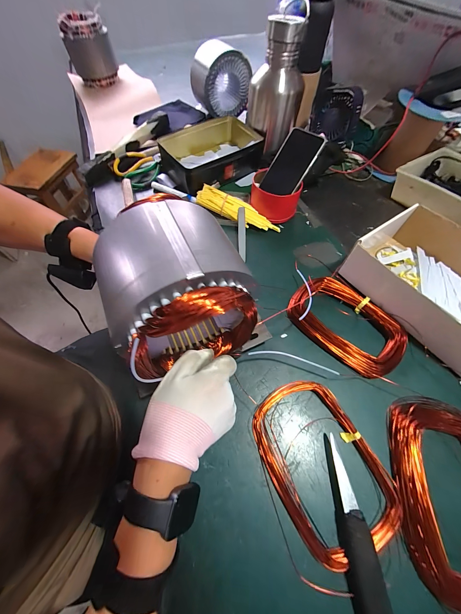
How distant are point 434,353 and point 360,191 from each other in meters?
0.42

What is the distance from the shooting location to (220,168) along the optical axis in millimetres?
500

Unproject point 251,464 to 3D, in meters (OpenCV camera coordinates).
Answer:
(0.026, 0.197, 0.291)

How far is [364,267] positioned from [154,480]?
0.40 meters

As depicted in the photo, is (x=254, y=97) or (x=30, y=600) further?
(x=254, y=97)

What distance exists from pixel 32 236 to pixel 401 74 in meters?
0.85

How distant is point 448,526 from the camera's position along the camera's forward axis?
26.3cm

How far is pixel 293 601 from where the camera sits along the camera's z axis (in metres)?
0.23

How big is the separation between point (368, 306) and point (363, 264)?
70mm

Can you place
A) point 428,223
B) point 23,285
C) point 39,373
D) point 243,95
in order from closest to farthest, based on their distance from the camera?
1. point 39,373
2. point 428,223
3. point 243,95
4. point 23,285

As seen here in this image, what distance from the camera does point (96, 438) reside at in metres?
0.32

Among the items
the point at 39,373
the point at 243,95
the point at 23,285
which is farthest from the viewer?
the point at 23,285

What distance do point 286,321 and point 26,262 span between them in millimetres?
1815

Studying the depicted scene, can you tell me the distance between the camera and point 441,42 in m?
0.44

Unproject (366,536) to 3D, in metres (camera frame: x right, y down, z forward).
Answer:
(0.140, 0.236, 0.242)

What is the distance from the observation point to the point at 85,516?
31.9cm

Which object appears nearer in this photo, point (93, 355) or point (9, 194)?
point (9, 194)

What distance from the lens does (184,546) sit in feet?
0.82

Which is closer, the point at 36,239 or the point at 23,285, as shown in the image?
the point at 36,239

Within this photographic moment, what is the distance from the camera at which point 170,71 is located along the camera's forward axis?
94.6 cm

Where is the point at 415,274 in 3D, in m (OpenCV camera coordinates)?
(0.337, -0.059, 0.423)

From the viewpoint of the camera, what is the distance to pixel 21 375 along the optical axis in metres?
0.24

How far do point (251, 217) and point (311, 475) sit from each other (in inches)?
17.42
